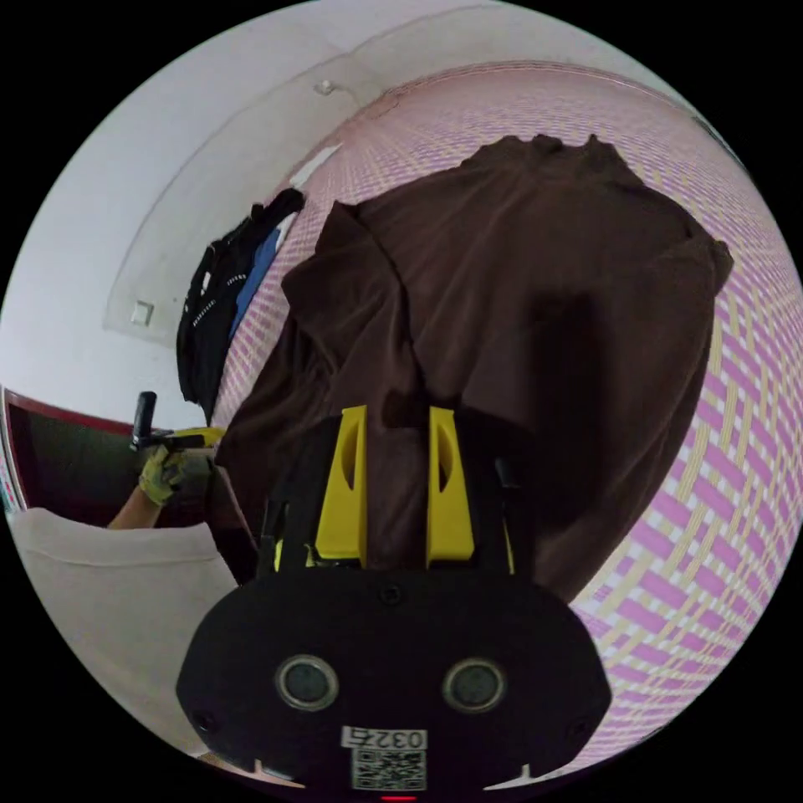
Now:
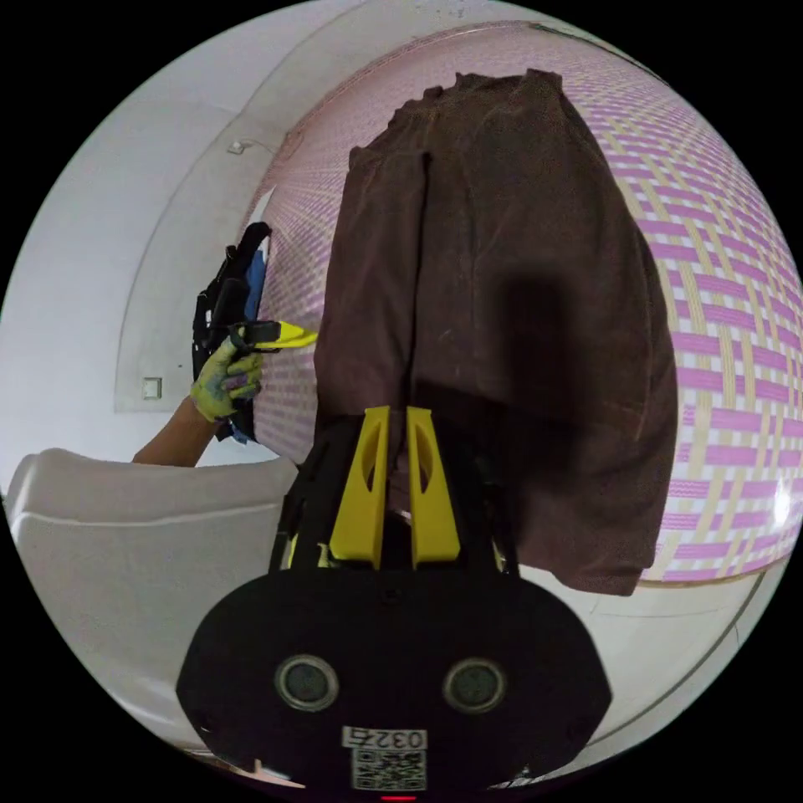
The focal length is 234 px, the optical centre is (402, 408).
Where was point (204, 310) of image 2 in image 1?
[206, 269]
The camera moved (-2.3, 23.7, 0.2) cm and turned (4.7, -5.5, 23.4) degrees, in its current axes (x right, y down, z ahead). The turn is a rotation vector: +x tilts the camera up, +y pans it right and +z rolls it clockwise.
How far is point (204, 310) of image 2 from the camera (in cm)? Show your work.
Same point in image 1: (206, 269)
Lens distortion: too large to triangulate
Estimated depth ~ 67.8 cm
